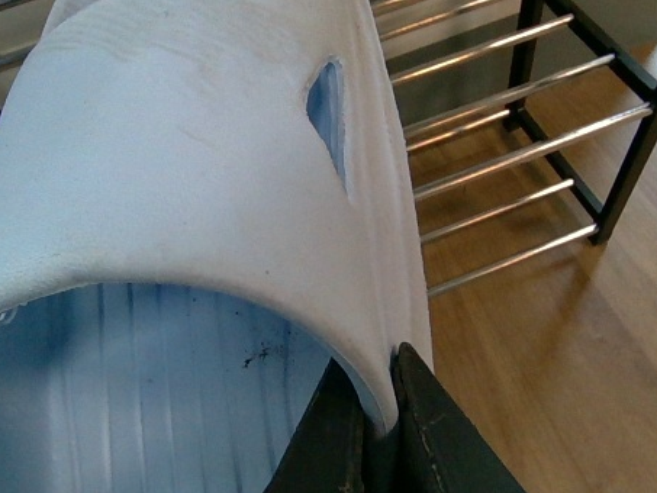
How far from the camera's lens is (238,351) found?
143 millimetres

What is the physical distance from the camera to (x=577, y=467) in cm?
52.7

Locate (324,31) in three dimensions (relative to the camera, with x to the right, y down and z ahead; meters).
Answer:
(-0.001, -0.040, 0.105)

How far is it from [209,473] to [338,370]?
0.217 ft

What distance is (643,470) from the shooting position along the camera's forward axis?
20.26 inches

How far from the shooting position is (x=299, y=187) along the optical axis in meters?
0.081

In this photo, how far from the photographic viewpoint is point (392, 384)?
0.082m

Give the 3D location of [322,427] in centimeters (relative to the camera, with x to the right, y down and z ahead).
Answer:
(-0.1, 2.3, 7.3)

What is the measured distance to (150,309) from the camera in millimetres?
146

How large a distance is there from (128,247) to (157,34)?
4.1 centimetres

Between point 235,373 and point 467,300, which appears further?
point 467,300

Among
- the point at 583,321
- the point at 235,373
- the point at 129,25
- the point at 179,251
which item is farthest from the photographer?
the point at 583,321

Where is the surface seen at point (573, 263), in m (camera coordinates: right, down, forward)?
(0.263, 0.018, 0.619)

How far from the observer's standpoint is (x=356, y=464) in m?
0.069

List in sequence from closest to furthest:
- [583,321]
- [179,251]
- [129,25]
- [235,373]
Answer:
[179,251] < [129,25] < [235,373] < [583,321]

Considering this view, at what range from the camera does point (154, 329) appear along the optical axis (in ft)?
0.474

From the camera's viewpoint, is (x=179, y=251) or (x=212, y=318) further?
(x=212, y=318)

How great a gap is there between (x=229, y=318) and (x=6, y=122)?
0.071 m

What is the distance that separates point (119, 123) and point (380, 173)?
4.5 centimetres

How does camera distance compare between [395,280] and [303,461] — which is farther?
[395,280]

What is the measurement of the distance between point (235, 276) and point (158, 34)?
0.046 m

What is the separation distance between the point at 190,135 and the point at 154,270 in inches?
0.87

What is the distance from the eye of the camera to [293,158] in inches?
3.28
